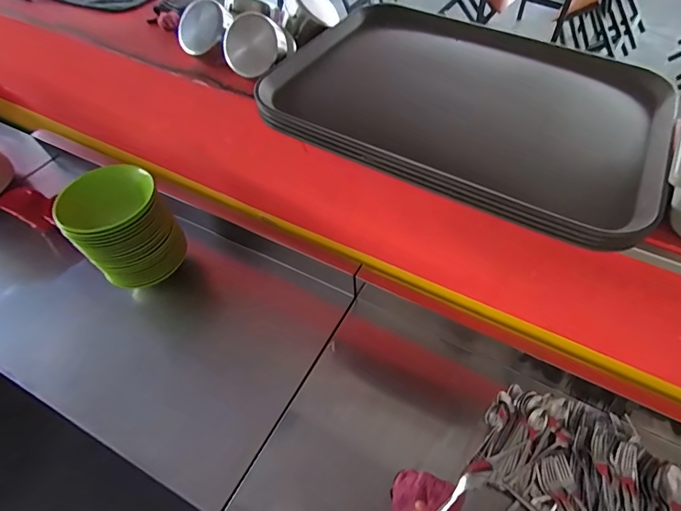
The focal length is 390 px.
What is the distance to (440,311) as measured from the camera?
0.857 meters

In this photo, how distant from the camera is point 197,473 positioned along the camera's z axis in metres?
0.744

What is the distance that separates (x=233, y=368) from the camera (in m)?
0.790

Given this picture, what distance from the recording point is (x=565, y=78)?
71.3 cm

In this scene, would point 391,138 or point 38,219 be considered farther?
point 38,219

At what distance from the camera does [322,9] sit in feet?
2.470

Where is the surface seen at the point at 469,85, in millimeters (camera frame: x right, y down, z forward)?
(265, -347, 766)

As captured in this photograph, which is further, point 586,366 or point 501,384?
point 501,384

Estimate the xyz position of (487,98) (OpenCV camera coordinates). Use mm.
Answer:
(307, -327, 778)

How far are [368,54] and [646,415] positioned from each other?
87.7 cm

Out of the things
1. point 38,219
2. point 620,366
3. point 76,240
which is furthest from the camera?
point 38,219

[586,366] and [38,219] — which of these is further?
[38,219]

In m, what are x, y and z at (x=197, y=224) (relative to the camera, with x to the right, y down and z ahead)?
(-0.375, -0.082, 1.082)

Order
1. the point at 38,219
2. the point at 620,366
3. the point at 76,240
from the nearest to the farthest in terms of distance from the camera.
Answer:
the point at 620,366 < the point at 76,240 < the point at 38,219

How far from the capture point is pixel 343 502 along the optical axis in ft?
2.288

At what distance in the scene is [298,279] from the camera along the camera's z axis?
0.905 meters

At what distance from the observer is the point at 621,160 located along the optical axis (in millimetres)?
724

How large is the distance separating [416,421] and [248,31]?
0.780 m

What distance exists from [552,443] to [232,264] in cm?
94.0

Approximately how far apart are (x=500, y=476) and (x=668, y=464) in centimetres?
29.4

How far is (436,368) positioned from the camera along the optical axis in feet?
2.843

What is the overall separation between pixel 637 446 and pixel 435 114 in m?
0.734

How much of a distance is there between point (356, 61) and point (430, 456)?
0.751 m
